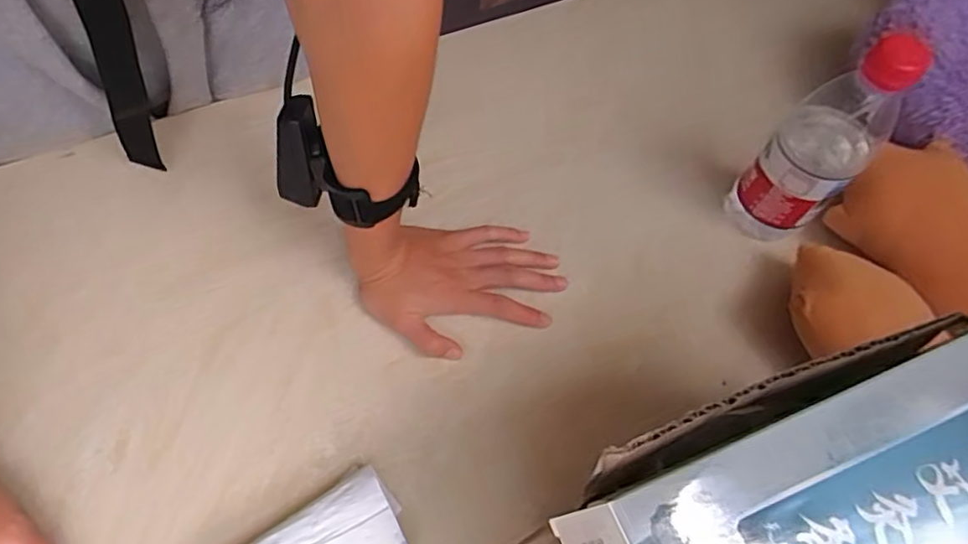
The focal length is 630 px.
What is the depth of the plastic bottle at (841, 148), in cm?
45.5
